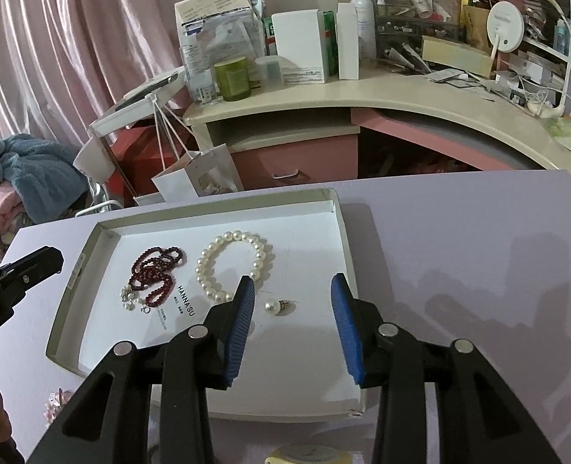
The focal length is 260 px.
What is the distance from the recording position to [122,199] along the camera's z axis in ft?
2.200

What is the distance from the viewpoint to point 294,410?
0.143m

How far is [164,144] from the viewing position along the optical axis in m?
0.533

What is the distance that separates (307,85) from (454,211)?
47.3cm

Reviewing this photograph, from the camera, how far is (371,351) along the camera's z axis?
0.072m

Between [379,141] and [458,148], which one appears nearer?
[458,148]

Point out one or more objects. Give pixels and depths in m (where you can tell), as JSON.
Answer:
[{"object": "shallow white cardboard tray", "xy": [342, 234], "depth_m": 0.211}, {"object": "lilac table", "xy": [482, 247], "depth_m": 0.191}, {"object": "dark red bead strand", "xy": [156, 274]}, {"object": "small loose pearl stud", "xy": [274, 306], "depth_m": 0.192}]

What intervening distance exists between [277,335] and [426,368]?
0.133m

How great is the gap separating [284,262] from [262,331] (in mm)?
64

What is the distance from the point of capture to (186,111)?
0.543 meters

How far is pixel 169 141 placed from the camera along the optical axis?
0.533 meters

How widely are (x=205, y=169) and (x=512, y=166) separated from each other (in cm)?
66.3

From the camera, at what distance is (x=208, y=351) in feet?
0.234

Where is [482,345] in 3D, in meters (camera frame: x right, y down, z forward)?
(0.147, 0.089, 0.139)

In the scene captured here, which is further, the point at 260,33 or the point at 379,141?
the point at 379,141

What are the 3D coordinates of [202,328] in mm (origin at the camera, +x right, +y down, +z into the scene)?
(-28, 32, 79)

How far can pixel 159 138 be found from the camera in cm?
51.0

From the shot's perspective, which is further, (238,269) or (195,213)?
(195,213)
